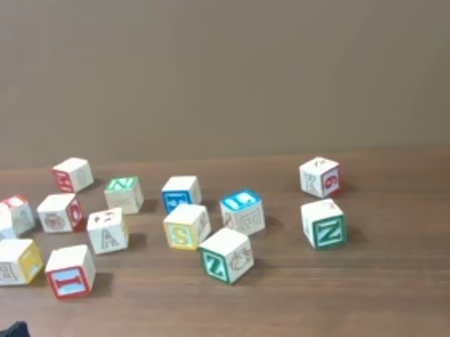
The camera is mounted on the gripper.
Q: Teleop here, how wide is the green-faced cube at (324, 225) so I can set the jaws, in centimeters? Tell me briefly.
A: For the green-faced cube at (324, 225), the width is 3.6 cm.
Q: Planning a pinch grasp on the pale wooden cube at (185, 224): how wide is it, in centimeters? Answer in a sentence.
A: The span of the pale wooden cube at (185, 224) from edge to edge is 4.1 cm.
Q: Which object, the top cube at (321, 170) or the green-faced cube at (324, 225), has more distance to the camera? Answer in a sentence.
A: Of the top cube at (321, 170) and the green-faced cube at (324, 225), the one with the larger depth is the top cube.
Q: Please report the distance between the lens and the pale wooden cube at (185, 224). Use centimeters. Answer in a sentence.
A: From where the picture was taken, the pale wooden cube at (185, 224) is about 46.2 cm away.
